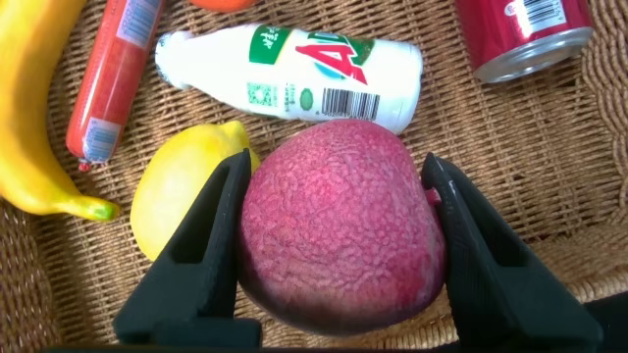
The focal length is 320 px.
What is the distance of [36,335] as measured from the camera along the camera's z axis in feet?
0.648

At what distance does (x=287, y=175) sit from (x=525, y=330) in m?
0.070

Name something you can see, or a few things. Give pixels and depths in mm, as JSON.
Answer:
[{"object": "milk bottle", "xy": [293, 73], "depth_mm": 162}]

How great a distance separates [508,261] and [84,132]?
222 mm

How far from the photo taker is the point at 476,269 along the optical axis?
8.5cm

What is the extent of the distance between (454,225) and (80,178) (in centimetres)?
23.6

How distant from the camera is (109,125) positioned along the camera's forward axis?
0.192 meters

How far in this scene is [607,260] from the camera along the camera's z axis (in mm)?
156

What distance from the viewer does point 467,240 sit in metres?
0.090

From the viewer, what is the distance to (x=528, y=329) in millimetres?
67

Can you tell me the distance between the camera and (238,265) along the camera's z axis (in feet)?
0.321

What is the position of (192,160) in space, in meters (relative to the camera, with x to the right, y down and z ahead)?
(-0.059, -0.010, 0.158)

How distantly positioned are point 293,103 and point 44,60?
0.554ft

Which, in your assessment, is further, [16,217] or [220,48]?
[16,217]

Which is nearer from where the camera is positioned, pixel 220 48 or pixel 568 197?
pixel 220 48

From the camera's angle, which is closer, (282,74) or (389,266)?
(389,266)

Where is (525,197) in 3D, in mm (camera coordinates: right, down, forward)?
(138, 11, 204)

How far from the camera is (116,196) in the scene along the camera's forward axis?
0.217 m
